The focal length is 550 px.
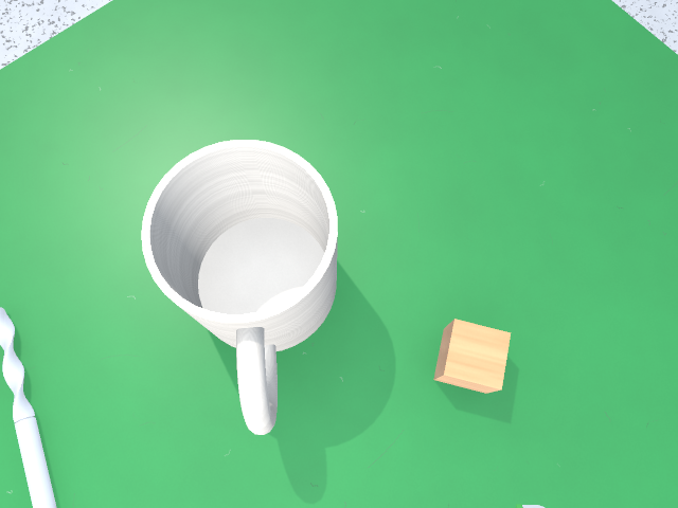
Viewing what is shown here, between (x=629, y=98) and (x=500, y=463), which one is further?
(x=629, y=98)

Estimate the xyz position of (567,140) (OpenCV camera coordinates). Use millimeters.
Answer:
(123, -61, 297)

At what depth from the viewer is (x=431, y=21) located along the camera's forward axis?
319mm

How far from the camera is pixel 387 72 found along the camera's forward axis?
0.308 m

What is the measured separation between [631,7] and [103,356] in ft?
4.088

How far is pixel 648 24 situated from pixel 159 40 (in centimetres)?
113.3

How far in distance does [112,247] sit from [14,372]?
0.234 ft

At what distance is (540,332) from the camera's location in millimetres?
265

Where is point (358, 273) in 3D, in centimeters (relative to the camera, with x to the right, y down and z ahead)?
(1.0, 1.0, 27.3)

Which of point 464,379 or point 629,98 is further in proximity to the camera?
point 629,98

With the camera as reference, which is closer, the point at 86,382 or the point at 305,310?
the point at 305,310

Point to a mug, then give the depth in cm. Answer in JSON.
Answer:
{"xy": [246, 255], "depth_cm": 27.1}

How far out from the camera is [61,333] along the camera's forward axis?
0.262m

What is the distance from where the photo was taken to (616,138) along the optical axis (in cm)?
29.7

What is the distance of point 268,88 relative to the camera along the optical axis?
30.5 centimetres

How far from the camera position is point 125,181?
287mm

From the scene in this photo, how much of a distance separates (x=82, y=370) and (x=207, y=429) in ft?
0.214

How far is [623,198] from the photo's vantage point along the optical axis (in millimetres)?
287

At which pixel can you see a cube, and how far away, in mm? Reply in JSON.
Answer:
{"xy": [473, 357], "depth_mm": 236}
